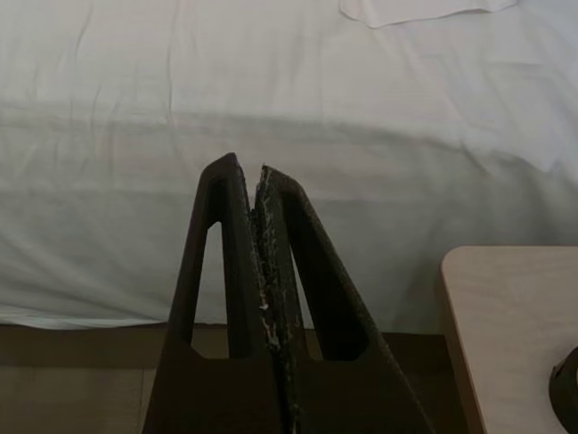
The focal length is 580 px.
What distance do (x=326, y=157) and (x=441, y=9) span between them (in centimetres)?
12.1

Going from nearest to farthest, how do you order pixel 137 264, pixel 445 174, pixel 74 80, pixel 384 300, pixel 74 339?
pixel 74 80 < pixel 445 174 < pixel 137 264 < pixel 384 300 < pixel 74 339

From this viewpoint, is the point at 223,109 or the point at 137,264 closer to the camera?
the point at 223,109

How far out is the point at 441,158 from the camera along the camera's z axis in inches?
14.73

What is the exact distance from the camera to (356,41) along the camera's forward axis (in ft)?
1.229

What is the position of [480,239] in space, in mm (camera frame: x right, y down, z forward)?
(130, 15, 423)

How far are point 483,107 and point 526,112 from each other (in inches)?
1.10

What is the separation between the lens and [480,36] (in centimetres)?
38.2

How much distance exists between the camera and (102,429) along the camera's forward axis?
711mm

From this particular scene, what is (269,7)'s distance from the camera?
38.2 centimetres

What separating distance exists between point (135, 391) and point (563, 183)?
571 mm

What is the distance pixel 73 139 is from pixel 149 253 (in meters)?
0.105

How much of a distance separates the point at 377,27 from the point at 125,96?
0.166m

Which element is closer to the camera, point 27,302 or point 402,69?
point 402,69

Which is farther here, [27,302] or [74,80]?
[27,302]

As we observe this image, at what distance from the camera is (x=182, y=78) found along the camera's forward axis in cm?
35.4

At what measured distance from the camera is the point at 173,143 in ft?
1.176

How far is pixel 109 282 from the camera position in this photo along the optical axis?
44.4 cm

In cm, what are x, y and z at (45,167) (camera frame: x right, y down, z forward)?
(-15.9, -3.3, 36.2)

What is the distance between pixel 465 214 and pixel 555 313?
83 millimetres

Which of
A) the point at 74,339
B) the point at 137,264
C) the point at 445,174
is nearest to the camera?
the point at 445,174

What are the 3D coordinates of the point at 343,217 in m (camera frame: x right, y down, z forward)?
(0.034, 0.000, 0.400)

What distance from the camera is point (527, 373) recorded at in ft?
1.084
